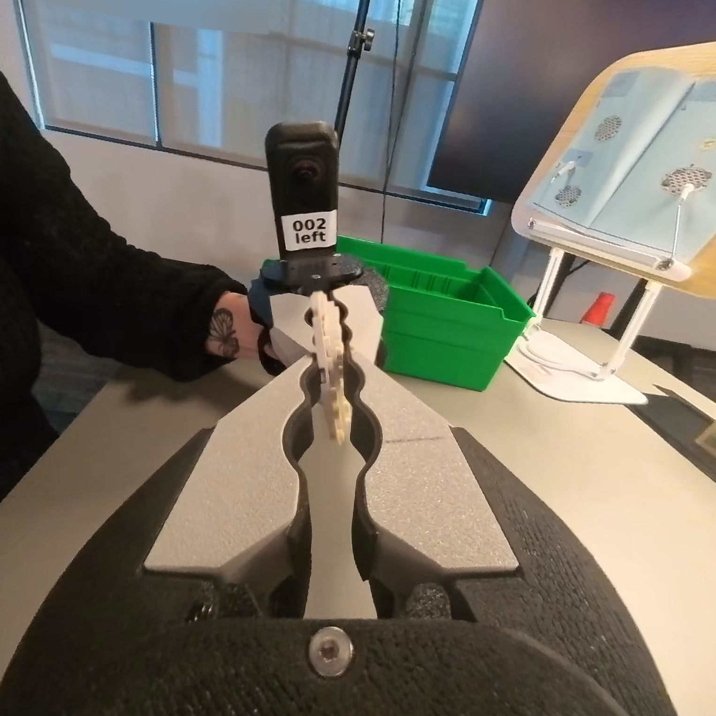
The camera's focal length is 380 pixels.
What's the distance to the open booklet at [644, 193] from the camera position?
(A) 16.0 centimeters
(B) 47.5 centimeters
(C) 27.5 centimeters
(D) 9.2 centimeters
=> B
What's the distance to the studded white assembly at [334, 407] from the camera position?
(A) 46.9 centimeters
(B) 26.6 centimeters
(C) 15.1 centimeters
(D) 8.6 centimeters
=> C
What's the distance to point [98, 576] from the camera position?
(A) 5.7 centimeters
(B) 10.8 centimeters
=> A
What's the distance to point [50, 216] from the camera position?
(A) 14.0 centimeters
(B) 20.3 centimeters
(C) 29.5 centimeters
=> C
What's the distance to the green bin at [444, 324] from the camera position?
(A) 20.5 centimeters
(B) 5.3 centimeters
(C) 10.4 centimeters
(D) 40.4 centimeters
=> D
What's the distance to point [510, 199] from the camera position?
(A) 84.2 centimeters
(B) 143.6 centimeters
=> B
